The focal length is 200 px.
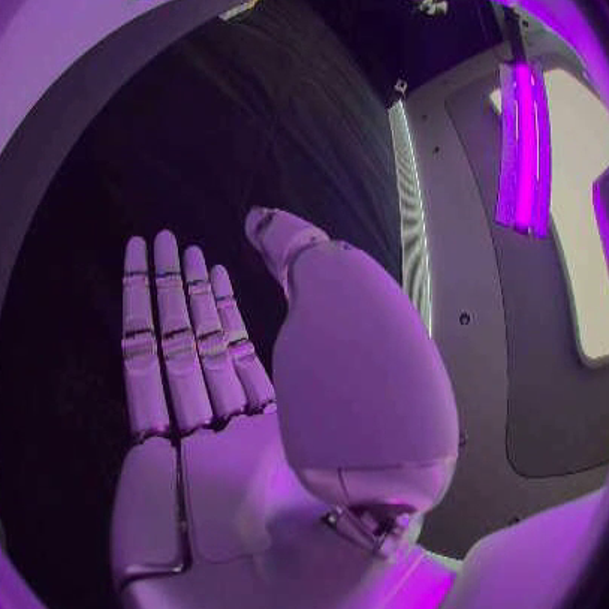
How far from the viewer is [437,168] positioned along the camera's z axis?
1403mm

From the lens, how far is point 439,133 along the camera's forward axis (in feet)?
4.636

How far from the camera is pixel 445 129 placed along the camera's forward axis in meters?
1.371

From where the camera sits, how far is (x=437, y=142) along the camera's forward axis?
1.423m

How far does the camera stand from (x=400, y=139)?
166.2 centimetres

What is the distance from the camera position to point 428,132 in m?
1.502

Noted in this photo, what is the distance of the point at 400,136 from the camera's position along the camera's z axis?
1675 millimetres
